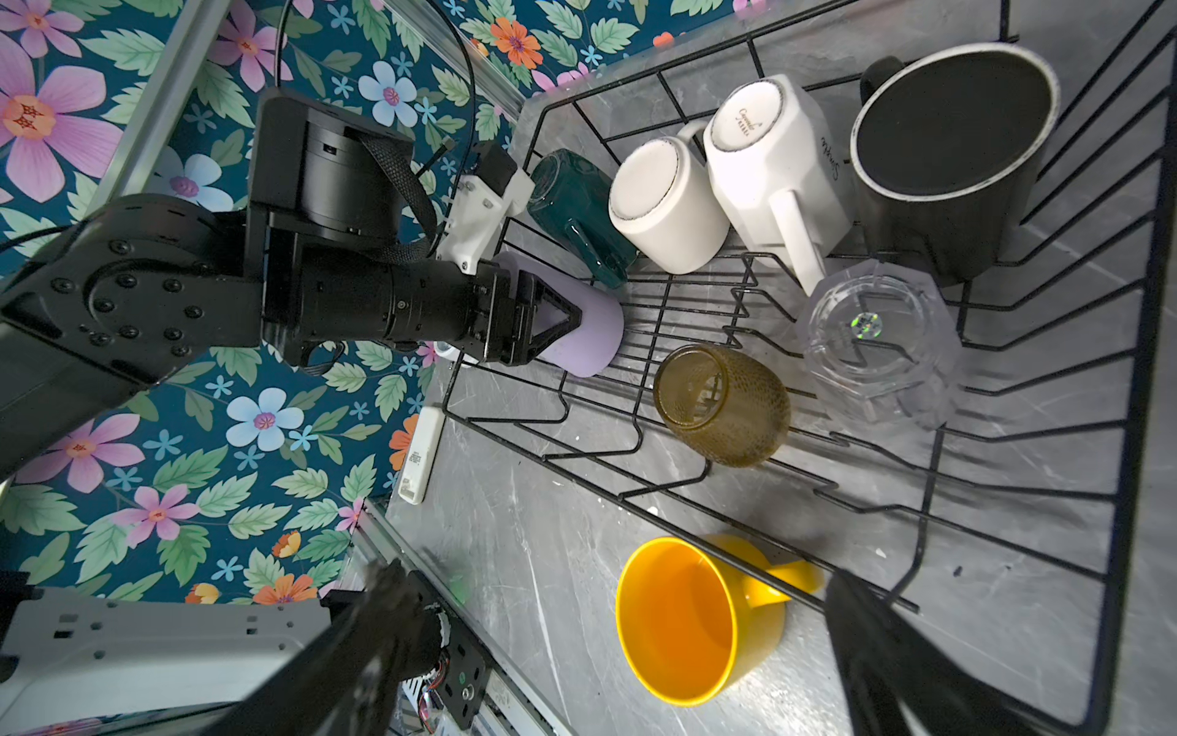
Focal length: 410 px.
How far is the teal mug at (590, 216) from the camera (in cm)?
38.0
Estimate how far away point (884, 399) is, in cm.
20.2
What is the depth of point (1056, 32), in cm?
28.4
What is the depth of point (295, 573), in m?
0.654
